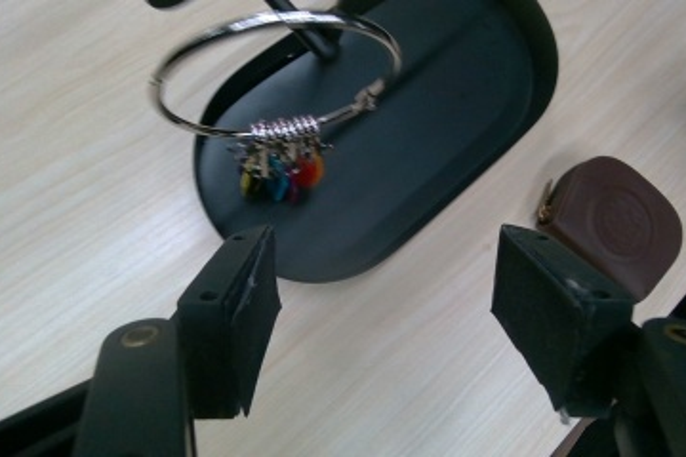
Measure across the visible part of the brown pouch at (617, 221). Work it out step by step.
Physical span ≈ 10.8 cm
Endpoints: (559, 179), (672, 260)
Span in pixels = √((672 - 559)² + (260 - 179)²) = 139 px
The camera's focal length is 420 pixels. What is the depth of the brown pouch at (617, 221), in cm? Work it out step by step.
Depth = focal length · physical span / span in pixels = 420 · 10.8 / 139 = 32.6 cm
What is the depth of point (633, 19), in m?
0.376
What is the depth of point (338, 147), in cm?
29.6
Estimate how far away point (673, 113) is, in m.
0.374
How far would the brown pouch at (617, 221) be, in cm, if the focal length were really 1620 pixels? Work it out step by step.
Depth = focal length · physical span / span in pixels = 1620 · 10.8 / 139 = 125.9 cm
